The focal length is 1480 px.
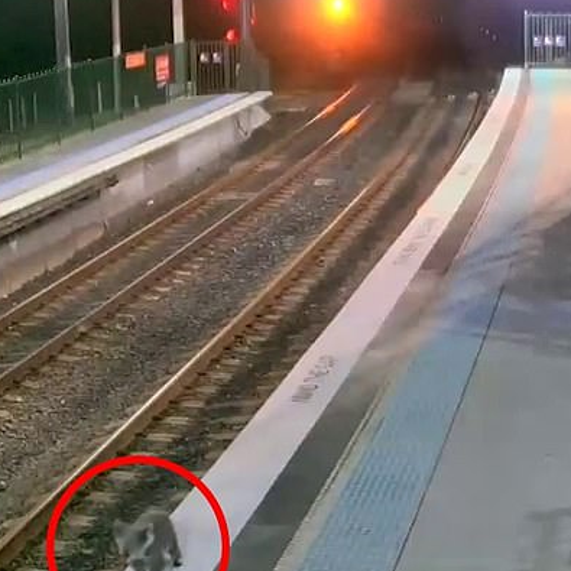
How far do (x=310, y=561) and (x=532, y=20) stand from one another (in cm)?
2888

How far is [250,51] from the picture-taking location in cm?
2956

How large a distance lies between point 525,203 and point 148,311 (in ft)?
17.1

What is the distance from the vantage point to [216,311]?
45.0ft

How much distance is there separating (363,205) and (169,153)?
12.6 feet

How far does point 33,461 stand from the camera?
31.8 ft

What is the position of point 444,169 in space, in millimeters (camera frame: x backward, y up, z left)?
(-21503, 1680, -2308)

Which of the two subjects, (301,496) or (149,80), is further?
(149,80)

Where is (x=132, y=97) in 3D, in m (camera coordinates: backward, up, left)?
(-24.23, 3.05, 2.48)

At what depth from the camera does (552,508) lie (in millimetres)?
7345

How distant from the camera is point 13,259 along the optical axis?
15.4m

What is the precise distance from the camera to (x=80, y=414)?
35.2ft

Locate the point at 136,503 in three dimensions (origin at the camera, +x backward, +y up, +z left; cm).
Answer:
(-876, -128, 87)

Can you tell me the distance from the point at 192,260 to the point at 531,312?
5.00 metres

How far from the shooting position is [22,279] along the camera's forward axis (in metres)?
15.5

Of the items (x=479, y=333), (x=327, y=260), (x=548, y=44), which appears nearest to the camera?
(x=479, y=333)

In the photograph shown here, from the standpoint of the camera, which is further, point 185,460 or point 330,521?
point 185,460

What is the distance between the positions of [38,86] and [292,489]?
13.3 metres

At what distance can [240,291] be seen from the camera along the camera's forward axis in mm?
14514

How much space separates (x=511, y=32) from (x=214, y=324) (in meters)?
28.9

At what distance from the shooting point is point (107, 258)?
622 inches

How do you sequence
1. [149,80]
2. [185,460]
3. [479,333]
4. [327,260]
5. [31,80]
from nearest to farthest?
[185,460] → [479,333] → [327,260] → [31,80] → [149,80]

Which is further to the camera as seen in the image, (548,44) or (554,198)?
(548,44)
